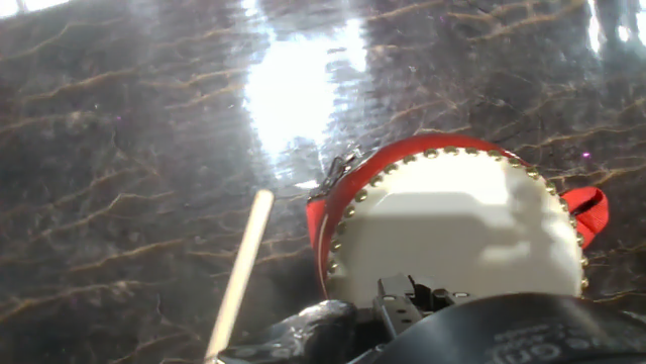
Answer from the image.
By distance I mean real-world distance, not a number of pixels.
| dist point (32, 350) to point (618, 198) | 525 mm. |
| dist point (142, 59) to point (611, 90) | 396 mm. |
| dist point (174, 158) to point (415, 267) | 222 mm. |
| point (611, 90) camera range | 393 mm. |
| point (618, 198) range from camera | 401 mm. |
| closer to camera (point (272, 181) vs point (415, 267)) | Point (415, 267). |
